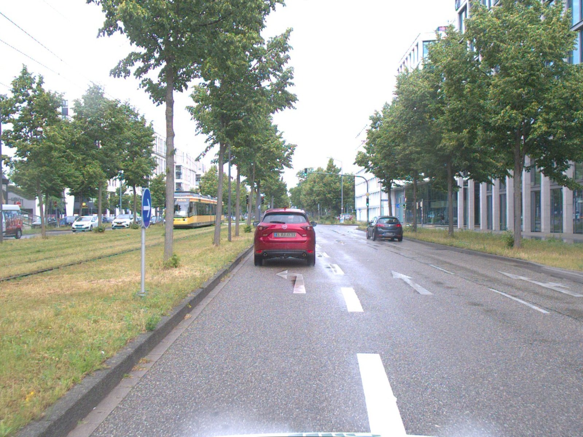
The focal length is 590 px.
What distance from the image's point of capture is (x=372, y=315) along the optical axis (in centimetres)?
910

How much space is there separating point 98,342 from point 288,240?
418 inches

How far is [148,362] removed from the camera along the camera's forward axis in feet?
20.4

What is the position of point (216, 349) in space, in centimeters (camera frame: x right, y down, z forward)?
(-88, 147, 695)

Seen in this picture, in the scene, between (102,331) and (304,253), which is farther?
(304,253)

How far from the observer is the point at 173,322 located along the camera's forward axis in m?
7.77

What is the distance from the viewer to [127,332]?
265 inches

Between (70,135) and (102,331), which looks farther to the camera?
(70,135)

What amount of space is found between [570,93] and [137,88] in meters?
15.3

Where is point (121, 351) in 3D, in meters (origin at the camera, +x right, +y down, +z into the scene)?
(-1.68, 1.26, 5.87)

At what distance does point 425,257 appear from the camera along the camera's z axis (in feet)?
68.8

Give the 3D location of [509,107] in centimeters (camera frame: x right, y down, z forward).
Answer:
(801, -388, 2142)

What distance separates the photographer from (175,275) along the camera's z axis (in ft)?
42.5

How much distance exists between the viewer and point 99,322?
7.31m

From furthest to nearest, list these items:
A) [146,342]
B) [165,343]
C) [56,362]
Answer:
1. [165,343]
2. [146,342]
3. [56,362]

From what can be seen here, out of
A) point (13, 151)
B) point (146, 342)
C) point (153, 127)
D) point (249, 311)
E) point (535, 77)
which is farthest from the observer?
point (153, 127)

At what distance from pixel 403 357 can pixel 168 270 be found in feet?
28.9

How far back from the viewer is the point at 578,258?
61.7 feet

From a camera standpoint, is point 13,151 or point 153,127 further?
point 153,127

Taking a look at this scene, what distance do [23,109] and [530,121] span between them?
91.1 ft

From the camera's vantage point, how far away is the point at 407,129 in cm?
3392

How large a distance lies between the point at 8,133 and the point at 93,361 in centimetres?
3162

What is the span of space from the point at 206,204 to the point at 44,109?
31372 mm
